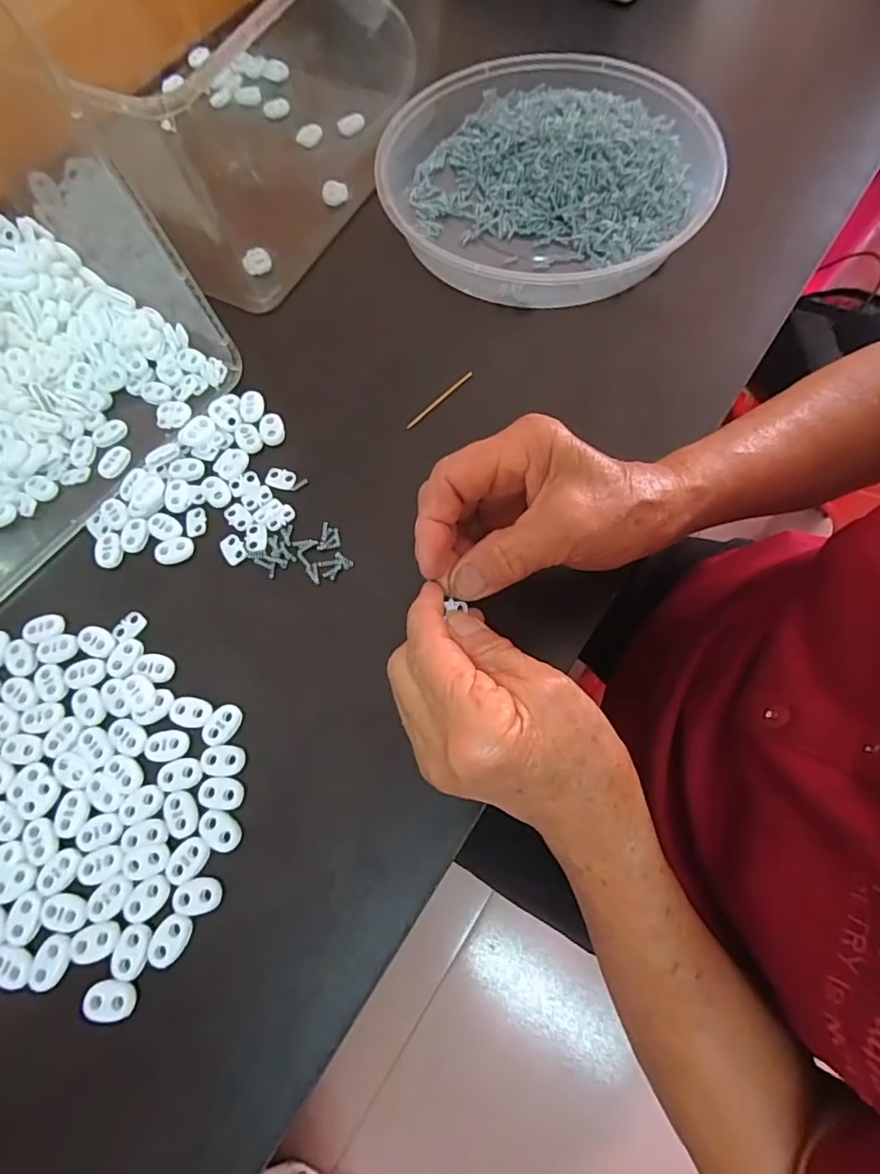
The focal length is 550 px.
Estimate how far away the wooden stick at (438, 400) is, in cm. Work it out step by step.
Endpoints: (406, 429), (472, 372)
Physical size ≈ 5.7 cm
Size in the image = √((472 - 406)² + (429 - 372)²) = 87 px
Distance from the camera = focal length · physical size / size in the image = 550 · 5.7 / 87 = 36.0 cm
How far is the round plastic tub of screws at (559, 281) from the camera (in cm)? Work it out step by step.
Endpoints: (374, 177), (727, 177)
Physical size ≈ 25.4 cm
Size in the image = 727 - 374 = 353 px
Distance from the camera = focal length · physical size / size in the image = 550 · 25.4 / 353 = 39.6 cm
